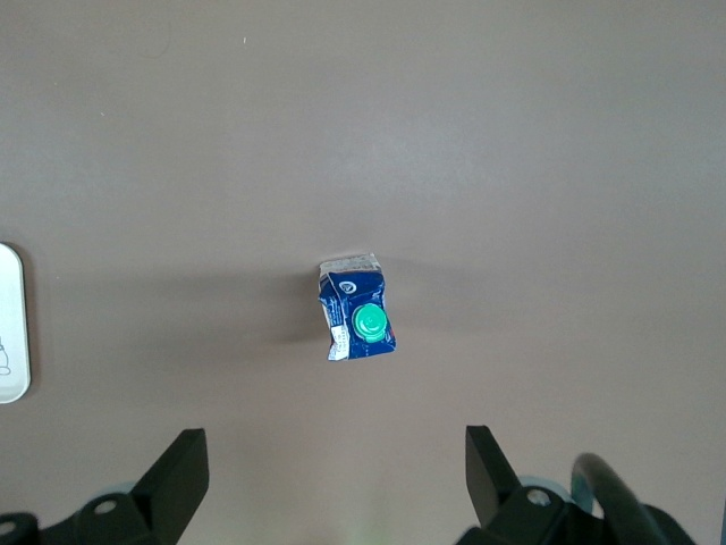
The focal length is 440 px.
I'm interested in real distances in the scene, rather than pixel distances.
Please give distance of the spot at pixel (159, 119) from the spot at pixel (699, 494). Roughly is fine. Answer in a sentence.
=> The distance of the spot at pixel (159, 119) from the spot at pixel (699, 494) is about 0.98 m.
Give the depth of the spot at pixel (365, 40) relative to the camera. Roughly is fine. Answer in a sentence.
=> The spot at pixel (365, 40) is at a depth of 0.56 m.
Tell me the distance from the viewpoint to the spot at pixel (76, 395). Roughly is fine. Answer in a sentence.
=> The spot at pixel (76, 395) sits 0.61 m from the camera.
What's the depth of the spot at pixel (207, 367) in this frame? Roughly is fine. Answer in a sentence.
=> The camera sees the spot at pixel (207, 367) at a depth of 0.61 m.
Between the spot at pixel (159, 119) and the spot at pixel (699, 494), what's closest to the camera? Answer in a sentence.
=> In the depth comparison of the spot at pixel (159, 119) and the spot at pixel (699, 494), the closer one is the spot at pixel (159, 119).
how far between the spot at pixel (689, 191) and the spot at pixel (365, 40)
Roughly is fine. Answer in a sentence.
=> The spot at pixel (365, 40) lies at a distance from the spot at pixel (689, 191) of about 0.50 m.
